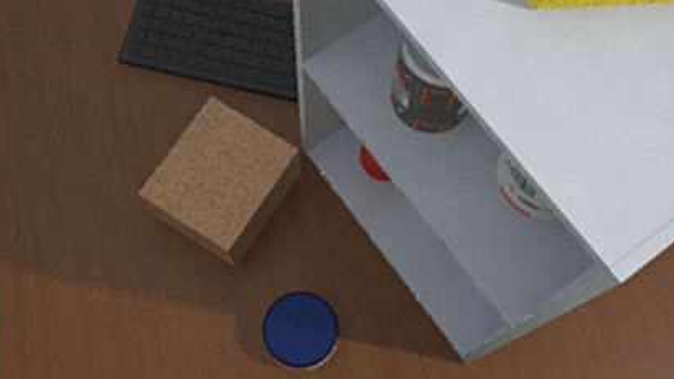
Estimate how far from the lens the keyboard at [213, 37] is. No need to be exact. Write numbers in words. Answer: One hundred three centimetres
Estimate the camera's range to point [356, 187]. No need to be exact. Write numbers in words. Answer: Ninety-eight centimetres
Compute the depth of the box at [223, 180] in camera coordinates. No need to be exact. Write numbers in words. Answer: Ninety centimetres
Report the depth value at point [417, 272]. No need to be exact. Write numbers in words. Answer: Ninety-five centimetres
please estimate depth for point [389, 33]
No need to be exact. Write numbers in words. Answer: Seventy-seven centimetres
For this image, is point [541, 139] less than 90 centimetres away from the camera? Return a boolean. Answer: True
